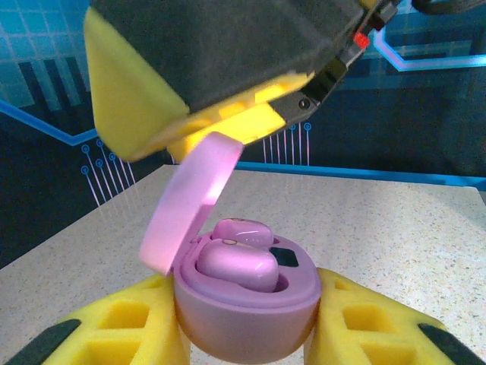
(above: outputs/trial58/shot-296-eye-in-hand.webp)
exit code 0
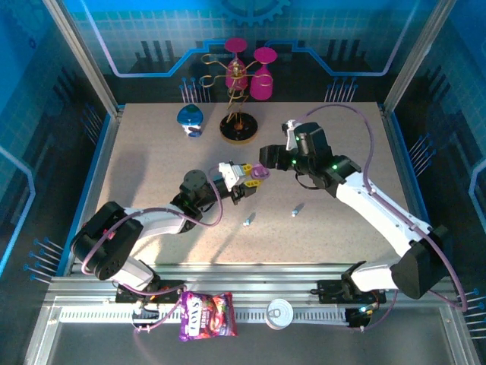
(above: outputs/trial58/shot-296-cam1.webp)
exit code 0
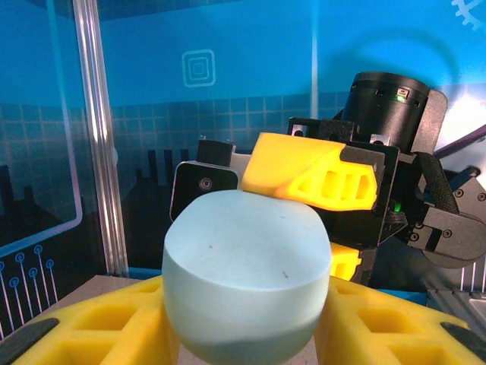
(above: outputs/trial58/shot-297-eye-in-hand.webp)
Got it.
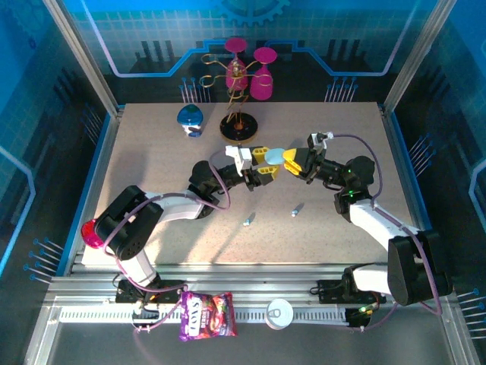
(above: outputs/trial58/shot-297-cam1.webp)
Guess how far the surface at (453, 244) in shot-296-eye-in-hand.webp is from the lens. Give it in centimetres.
About 39.9 cm.
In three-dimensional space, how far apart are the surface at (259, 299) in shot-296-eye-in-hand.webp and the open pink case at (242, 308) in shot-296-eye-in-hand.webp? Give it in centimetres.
About 0.4 cm.
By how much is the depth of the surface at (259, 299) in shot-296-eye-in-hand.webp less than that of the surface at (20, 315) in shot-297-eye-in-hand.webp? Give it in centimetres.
48.0 cm.
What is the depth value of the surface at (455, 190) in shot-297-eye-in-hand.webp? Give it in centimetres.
About 21.4 cm.
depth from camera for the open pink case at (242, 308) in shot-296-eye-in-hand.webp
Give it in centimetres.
About 6.0 cm.
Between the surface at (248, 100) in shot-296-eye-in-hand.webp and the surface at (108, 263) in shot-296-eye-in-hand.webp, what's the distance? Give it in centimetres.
About 45.5 cm.
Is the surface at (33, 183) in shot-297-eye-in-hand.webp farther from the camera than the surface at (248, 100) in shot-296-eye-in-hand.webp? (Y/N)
Y.
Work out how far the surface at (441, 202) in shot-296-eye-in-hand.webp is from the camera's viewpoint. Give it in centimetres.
About 49.4 cm.
